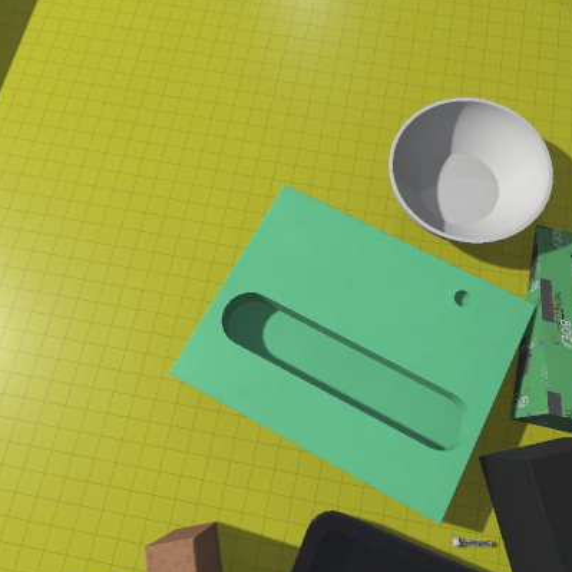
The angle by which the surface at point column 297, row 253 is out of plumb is 90°.
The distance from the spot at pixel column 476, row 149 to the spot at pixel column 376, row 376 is 6.5 in.
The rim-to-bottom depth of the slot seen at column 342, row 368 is 0.7 in.
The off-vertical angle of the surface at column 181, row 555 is 90°.
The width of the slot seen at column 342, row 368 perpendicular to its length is 1.2 in.
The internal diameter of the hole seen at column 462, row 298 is 0.4 in.
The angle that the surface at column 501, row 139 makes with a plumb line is 43°.
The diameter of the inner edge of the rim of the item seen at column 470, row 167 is 3.7 in.
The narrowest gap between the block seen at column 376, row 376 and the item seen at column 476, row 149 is 0.4 in.
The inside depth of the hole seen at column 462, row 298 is 0.2 in.
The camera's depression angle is 71°.
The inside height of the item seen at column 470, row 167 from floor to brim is 1.0 in.
